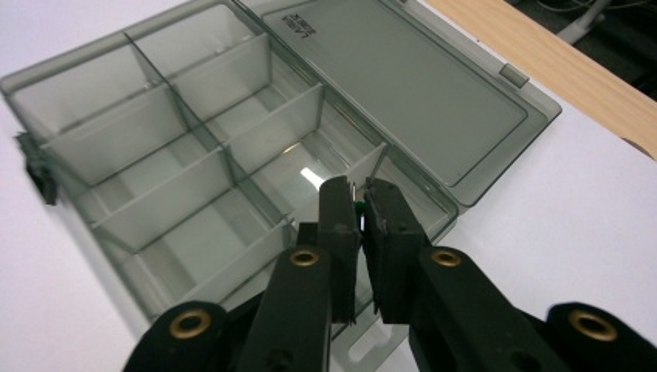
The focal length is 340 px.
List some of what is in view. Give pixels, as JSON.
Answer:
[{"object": "tiny green pushpin", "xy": [358, 206]}]

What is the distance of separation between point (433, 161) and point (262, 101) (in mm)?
117

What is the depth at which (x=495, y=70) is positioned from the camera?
0.247 m

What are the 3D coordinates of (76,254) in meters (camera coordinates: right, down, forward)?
(-0.128, 0.035, 0.170)

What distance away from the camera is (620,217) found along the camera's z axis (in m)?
0.210

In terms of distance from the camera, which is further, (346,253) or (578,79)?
(578,79)

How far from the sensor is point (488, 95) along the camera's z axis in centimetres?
23.9

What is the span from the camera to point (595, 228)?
205mm

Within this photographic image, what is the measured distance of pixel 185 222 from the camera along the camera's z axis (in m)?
0.182

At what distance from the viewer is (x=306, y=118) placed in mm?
195

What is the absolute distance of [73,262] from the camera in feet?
0.552

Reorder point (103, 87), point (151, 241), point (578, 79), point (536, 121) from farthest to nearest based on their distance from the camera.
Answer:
point (578, 79) > point (536, 121) > point (103, 87) > point (151, 241)

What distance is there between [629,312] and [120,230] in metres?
0.265

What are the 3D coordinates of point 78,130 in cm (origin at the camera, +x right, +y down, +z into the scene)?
(-11.6, -2.5, 15.5)

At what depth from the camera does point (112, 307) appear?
0.528 ft

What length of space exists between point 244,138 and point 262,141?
0.051 ft

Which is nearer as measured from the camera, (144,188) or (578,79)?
(144,188)

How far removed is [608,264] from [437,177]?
0.365 ft
